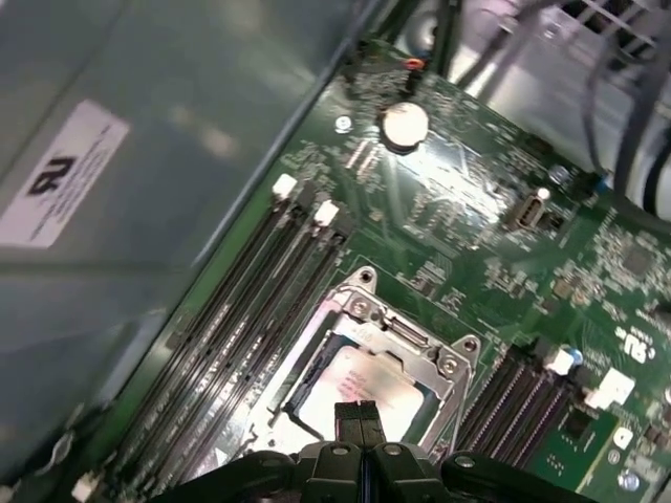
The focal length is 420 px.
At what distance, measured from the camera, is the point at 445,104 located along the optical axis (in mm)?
190

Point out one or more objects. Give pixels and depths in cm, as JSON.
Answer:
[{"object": "cpu", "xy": [369, 380], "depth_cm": 17.7}, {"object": "cover", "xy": [408, 337], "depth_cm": 18.0}]

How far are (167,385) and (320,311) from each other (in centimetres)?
7.5

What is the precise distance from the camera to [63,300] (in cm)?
10.3

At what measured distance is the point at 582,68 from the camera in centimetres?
20.5

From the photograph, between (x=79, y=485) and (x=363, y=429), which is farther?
(x=79, y=485)

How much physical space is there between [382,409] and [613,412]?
0.106m

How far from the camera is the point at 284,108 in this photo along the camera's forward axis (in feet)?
0.545

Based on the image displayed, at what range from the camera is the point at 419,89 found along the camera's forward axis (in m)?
0.190

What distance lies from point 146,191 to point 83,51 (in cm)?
4.6

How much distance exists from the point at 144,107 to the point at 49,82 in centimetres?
2.5

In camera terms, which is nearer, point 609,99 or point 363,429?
point 363,429

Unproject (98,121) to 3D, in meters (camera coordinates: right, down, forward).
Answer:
(-0.043, -0.025, 0.076)

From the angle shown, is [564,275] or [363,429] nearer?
[363,429]

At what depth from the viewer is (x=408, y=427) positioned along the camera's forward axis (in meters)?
0.176

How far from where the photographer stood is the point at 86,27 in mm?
62

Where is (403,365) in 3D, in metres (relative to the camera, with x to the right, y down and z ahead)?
(0.030, 0.047, 0.178)

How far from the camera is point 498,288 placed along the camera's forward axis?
0.187m
